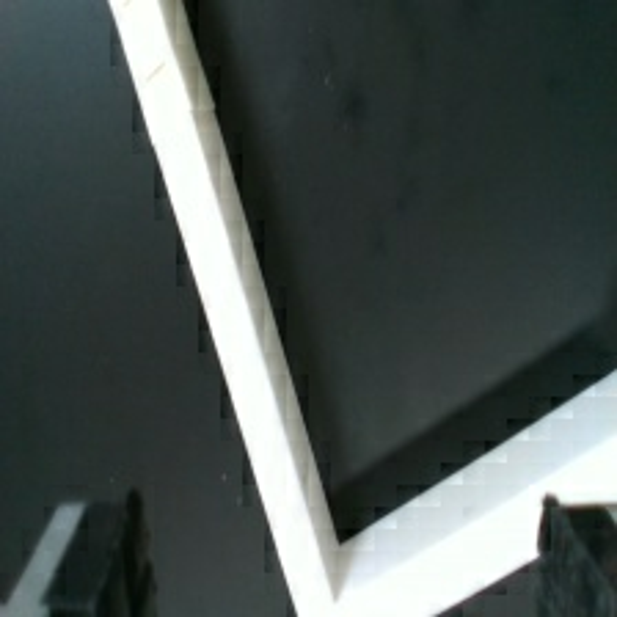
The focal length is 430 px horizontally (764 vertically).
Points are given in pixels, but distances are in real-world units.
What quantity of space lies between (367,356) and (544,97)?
10.7 cm

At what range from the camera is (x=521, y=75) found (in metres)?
0.201

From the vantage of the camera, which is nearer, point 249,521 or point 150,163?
point 150,163

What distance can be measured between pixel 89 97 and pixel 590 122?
0.245 meters

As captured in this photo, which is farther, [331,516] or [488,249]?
[331,516]

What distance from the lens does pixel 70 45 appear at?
8.79 inches

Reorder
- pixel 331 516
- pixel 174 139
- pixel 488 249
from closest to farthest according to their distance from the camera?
pixel 174 139 → pixel 488 249 → pixel 331 516

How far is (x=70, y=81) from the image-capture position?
226 millimetres

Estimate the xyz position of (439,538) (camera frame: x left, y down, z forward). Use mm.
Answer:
(-60, 63, 206)

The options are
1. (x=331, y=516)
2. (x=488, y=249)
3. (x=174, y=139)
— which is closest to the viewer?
(x=174, y=139)

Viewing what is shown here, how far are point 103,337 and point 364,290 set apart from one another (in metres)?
0.148

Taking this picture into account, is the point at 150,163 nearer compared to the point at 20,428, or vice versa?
the point at 150,163

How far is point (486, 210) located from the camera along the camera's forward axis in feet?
0.693

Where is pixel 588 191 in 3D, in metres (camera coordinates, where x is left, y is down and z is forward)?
(-0.129, -0.030, 0.204)

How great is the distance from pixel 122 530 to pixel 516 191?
19.3 cm

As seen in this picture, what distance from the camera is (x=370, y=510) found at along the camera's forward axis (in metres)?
0.240

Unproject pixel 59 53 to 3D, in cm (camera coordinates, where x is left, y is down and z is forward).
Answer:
(13.1, -7.2, 22.5)

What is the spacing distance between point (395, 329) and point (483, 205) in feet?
0.178

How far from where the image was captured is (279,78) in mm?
214

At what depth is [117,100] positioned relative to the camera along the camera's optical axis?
0.225m

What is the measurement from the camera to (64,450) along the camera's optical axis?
0.260 meters

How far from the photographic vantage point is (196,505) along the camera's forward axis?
255mm

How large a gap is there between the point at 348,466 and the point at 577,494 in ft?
0.353
